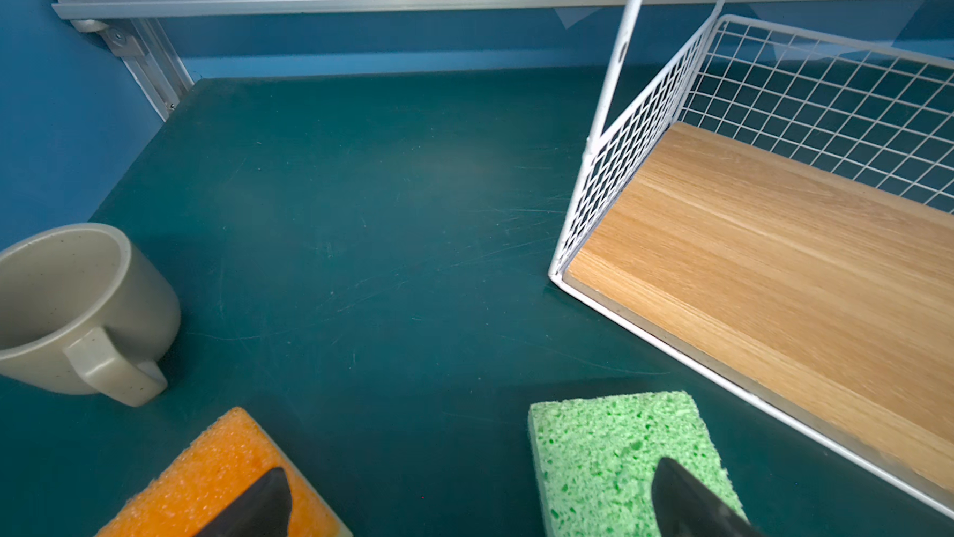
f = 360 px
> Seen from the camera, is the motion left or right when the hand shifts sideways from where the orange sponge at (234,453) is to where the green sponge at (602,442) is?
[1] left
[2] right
2
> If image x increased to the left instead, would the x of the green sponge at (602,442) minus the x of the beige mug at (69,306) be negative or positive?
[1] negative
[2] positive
1
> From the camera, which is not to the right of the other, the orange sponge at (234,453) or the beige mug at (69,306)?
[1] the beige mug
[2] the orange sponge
1
